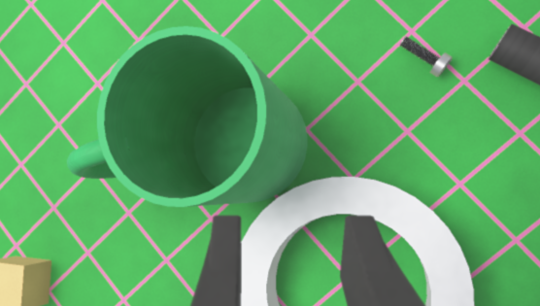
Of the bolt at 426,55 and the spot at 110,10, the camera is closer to the bolt at 426,55.
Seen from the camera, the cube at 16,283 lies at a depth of 28.4 cm.
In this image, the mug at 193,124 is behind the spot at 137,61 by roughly 8.6 cm.
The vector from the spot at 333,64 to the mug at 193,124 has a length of 8.1 cm.
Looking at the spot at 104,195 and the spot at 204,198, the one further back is the spot at 104,195.
